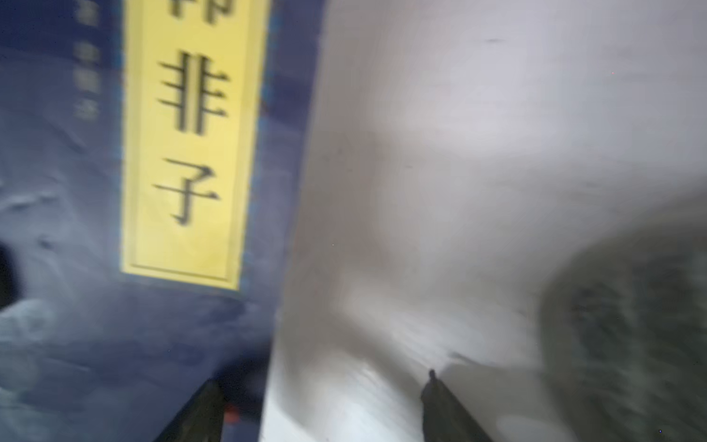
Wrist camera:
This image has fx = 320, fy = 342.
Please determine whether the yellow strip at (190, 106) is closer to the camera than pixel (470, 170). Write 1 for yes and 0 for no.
1
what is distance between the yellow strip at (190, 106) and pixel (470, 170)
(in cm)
Straight line: 7.4 cm.
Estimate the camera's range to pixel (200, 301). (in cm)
Somewhere near 8.0 cm.
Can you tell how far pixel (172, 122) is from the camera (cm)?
Close to 6.5 cm.
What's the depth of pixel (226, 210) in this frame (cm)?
Looks like 7.3 cm.
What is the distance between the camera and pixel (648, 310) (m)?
0.076 m, roughly.
